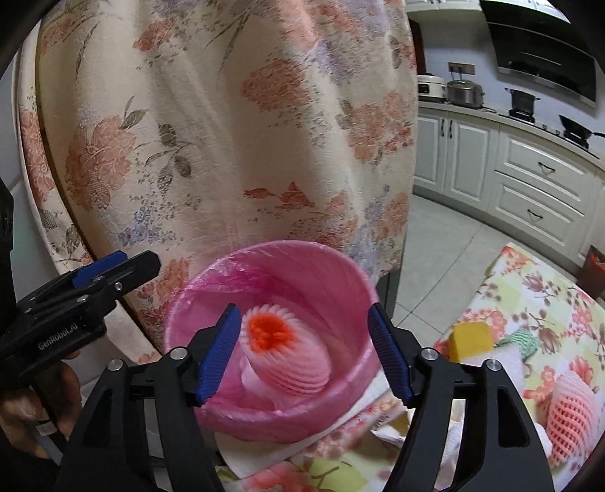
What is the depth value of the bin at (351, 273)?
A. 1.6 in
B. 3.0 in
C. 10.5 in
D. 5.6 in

C. 10.5 in

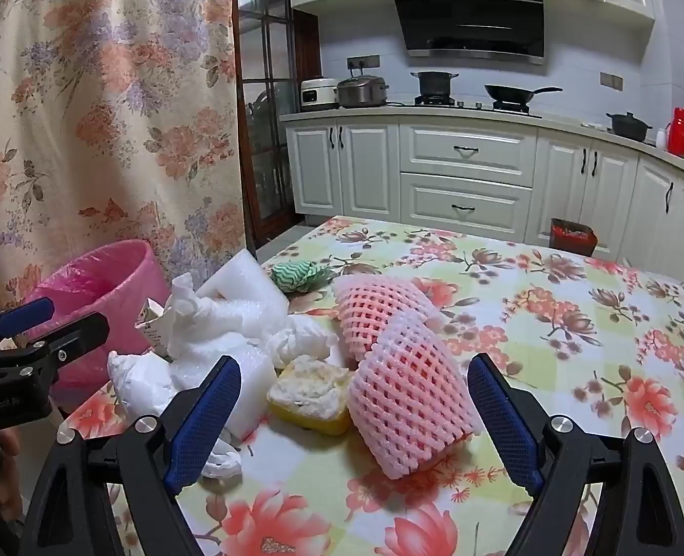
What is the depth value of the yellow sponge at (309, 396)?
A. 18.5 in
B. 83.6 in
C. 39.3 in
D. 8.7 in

D. 8.7 in

